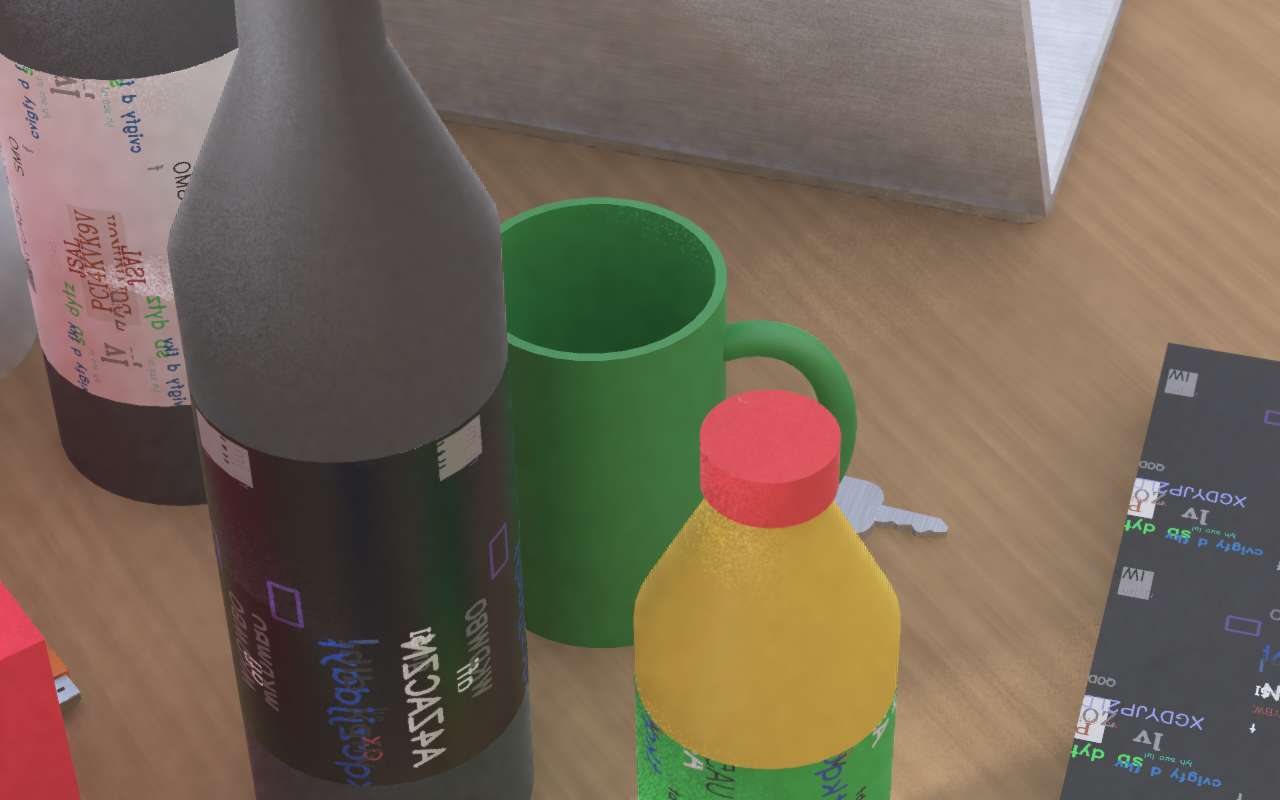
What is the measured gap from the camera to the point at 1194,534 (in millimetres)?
786

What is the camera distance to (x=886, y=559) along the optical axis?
0.813m

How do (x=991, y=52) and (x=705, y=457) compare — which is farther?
(x=991, y=52)

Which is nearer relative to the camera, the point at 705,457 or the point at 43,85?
the point at 705,457

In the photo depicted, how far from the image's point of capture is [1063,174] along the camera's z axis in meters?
0.951

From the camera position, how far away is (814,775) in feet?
2.017

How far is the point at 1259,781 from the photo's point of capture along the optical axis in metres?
0.716

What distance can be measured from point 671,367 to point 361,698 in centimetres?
12.3

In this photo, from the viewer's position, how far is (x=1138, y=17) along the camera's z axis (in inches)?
40.56

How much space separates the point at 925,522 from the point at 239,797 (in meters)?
0.219

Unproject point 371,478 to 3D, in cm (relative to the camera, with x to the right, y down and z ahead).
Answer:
(-6.1, 1.8, 63.0)

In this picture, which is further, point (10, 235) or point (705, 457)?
point (10, 235)

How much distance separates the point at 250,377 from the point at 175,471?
0.221 meters

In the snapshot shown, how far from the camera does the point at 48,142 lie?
2.475 feet

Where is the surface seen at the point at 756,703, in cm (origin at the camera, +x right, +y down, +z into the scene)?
(2.5, 6.6, 59.9)

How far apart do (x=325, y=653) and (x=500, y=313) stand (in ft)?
0.318

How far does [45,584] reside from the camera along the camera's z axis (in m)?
0.811
